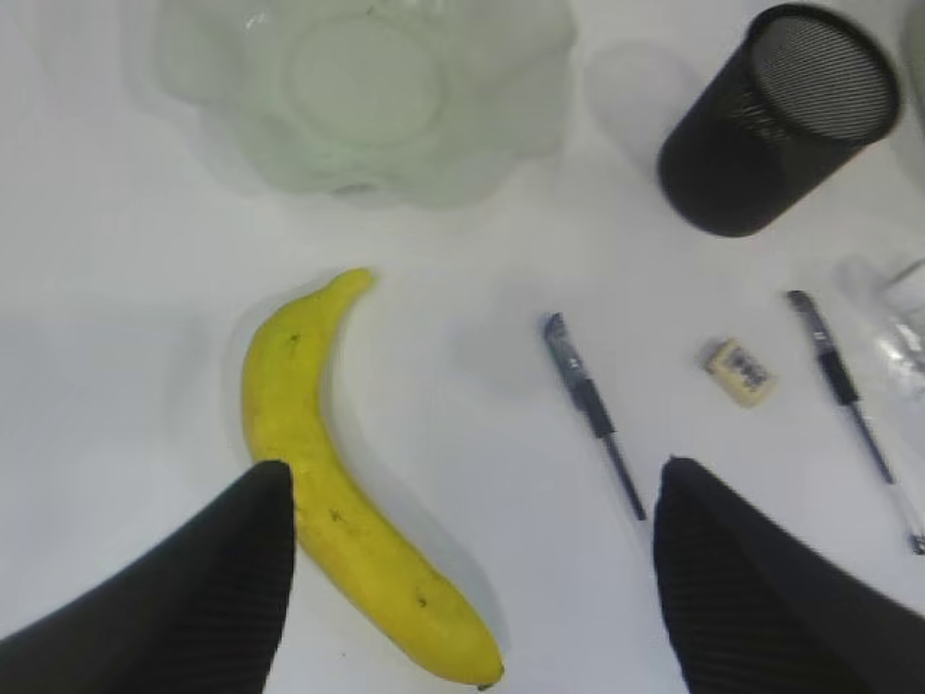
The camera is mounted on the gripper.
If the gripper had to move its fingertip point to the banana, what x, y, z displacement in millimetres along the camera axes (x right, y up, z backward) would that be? (-48, -47, -176)
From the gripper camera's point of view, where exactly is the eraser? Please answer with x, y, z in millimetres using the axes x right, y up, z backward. (150, -27, -385)
